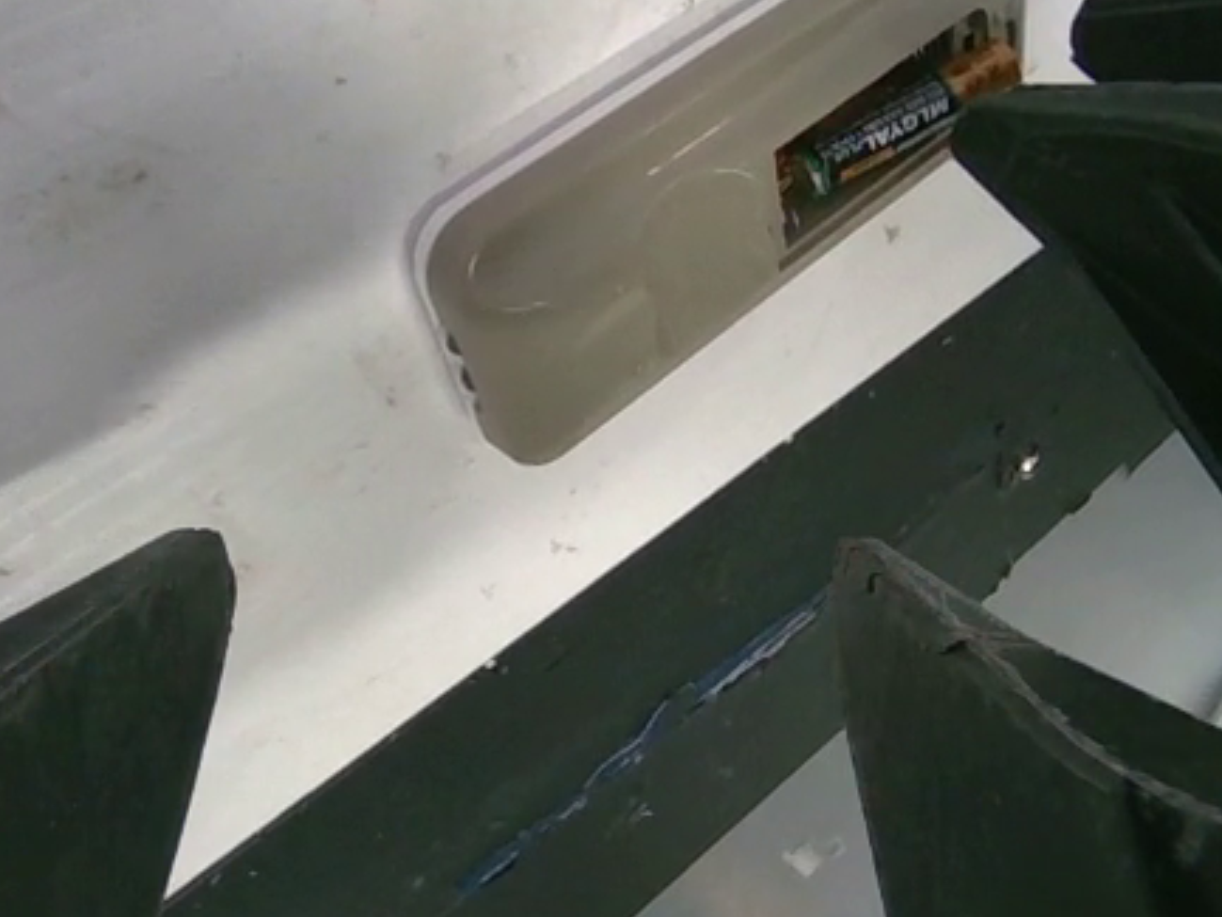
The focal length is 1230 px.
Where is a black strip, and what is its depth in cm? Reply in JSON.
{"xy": [735, 658], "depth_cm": 31.0}
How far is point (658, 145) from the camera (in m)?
0.183
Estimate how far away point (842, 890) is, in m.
0.443
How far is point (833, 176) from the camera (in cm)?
20.9
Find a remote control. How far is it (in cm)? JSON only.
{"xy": [650, 249], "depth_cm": 18.9}
